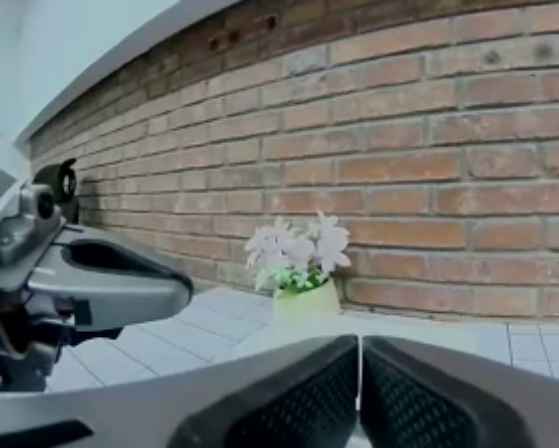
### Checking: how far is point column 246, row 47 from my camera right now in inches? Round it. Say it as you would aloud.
Twenty-seven inches

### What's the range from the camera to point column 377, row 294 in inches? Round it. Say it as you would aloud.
Twenty-two inches

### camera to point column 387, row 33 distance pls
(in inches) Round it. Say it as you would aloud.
Nineteen inches

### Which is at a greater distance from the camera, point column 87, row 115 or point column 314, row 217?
Point column 87, row 115

